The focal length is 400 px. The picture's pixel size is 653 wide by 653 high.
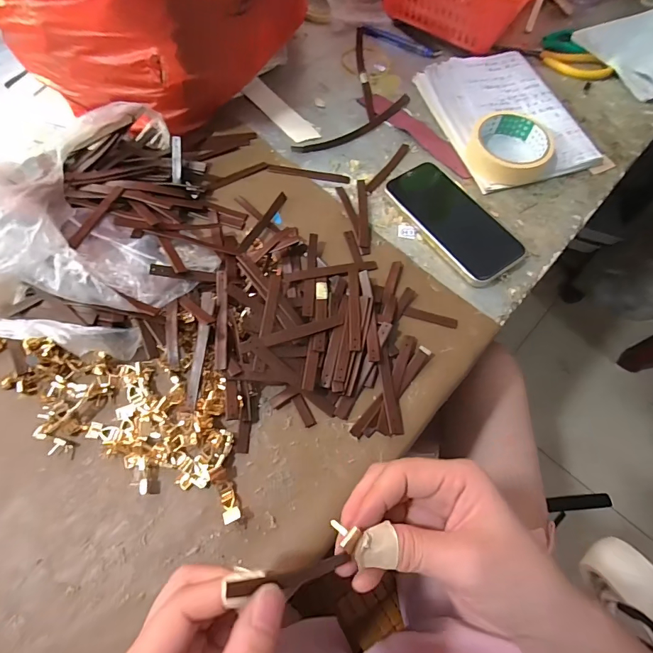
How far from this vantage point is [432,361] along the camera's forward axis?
1.205 feet

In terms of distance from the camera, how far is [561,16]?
2.053 ft

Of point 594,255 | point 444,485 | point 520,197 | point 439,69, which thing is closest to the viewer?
point 444,485

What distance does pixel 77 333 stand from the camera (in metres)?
0.310

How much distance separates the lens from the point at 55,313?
34.4 centimetres

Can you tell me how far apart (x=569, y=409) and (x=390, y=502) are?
3.595ft

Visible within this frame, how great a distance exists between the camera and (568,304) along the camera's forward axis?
1.328m

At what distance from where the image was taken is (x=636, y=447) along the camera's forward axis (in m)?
1.035

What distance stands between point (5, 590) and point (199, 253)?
29.3 cm

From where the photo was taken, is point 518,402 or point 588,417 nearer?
point 518,402

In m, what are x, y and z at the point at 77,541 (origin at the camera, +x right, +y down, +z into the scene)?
(-0.184, 0.159, 0.294)

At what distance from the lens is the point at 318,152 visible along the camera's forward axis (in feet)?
1.566

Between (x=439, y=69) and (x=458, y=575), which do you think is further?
(x=439, y=69)

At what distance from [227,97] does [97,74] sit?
137mm

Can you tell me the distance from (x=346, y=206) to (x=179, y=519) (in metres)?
0.338

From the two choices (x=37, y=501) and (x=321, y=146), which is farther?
(x=321, y=146)

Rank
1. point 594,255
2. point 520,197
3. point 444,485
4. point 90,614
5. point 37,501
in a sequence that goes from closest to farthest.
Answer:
point 444,485 < point 90,614 < point 37,501 < point 520,197 < point 594,255

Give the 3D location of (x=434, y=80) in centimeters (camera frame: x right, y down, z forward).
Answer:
(14.4, -32.7, 53.0)

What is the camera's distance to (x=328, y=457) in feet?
1.068

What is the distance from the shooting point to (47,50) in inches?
15.88

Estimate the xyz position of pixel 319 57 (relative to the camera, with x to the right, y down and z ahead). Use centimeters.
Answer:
(-1.1, -38.1, 56.5)

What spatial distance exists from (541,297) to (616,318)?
28.5cm

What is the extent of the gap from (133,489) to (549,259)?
450mm
